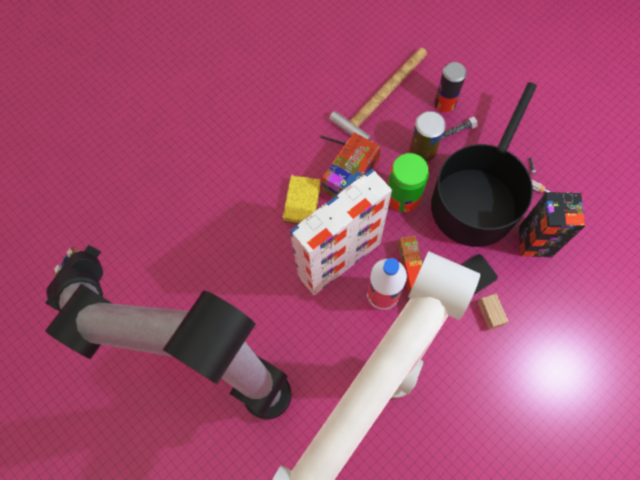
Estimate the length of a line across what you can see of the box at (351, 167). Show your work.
Real size ~ 15.1 cm
Opposite edges: (331, 195), (370, 141)
Apparent size = sqrt((370 - 331)**2 + (195 - 141)**2) = 67 px
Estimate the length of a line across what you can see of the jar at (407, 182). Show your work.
Real size ~ 7.5 cm
Opposite edges: (389, 178), (424, 187)
Apparent size = sqrt((424 - 389)**2 + (187 - 178)**2) = 36 px
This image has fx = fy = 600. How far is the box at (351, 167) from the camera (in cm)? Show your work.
Distance = focal length * real size / apparent size = 600 * 15.1 / 67 = 135.2 cm
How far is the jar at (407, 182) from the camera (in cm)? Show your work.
Distance = focal length * real size / apparent size = 600 * 7.5 / 36 = 125.0 cm
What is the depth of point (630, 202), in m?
1.375
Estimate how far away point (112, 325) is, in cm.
77.4
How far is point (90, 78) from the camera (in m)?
1.523
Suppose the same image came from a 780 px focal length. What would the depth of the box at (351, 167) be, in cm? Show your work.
Distance = focal length * real size / apparent size = 780 * 15.1 / 67 = 175.8 cm
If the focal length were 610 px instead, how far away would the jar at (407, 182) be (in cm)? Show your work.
Distance = focal length * real size / apparent size = 610 * 7.5 / 36 = 127.1 cm
